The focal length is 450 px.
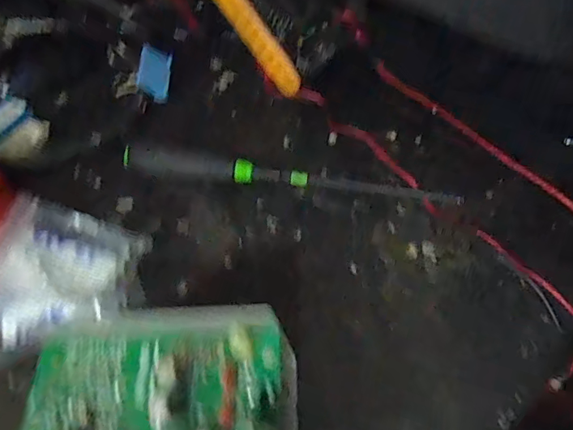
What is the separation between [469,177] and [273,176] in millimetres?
136

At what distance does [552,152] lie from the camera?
0.327 metres

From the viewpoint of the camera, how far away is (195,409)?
0.569 ft

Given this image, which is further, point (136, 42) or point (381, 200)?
point (136, 42)

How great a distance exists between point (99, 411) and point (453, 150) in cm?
27.0

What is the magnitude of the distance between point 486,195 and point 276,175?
14.5 centimetres

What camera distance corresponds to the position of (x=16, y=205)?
0.304 metres

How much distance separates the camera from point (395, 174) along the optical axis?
31.4 centimetres

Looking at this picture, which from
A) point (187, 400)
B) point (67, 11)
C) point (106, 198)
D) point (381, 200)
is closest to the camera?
point (187, 400)

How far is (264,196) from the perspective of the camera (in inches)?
12.49

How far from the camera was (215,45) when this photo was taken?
0.443m

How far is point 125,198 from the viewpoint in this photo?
0.338 meters

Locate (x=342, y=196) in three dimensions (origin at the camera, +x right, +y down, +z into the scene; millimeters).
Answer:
(39, -12, 312)

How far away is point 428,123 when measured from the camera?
1.115 feet

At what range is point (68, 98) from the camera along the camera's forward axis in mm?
404

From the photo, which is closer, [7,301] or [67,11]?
[7,301]

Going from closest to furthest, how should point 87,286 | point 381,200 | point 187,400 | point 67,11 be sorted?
point 187,400 → point 87,286 → point 381,200 → point 67,11

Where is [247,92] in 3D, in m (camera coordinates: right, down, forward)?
(-0.034, -0.107, 0.402)

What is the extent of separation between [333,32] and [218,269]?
8.36 inches

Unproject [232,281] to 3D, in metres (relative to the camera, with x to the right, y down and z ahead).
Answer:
(-0.034, 0.043, 0.286)

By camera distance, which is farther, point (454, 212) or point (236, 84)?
point (236, 84)

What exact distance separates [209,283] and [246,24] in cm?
20.1

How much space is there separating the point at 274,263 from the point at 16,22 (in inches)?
11.52
